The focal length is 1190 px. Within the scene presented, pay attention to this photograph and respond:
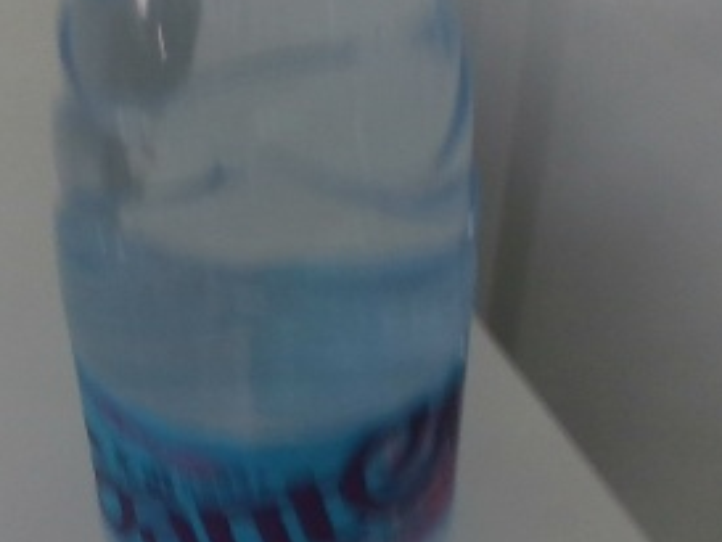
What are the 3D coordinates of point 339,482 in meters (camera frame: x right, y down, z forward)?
(-0.003, 0.031, 0.174)

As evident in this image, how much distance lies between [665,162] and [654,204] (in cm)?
1.9

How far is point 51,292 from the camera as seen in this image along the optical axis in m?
0.301

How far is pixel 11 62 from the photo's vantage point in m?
0.418

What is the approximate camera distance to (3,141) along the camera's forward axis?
1.203 ft

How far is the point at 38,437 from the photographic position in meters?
0.256

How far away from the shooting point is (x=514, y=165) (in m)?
0.571

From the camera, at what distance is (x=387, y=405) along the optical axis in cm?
17.1

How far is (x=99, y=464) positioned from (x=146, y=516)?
1.3cm

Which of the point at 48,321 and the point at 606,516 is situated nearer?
the point at 606,516

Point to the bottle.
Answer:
(271,244)

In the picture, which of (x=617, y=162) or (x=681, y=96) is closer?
(x=681, y=96)

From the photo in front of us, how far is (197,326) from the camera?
0.554 ft

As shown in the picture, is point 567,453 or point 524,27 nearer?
point 567,453

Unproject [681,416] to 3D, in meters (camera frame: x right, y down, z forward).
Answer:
(0.124, 0.057, 0.473)

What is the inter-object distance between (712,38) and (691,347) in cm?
11.6

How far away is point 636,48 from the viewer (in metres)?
0.461

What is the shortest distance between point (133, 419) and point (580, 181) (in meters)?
0.372
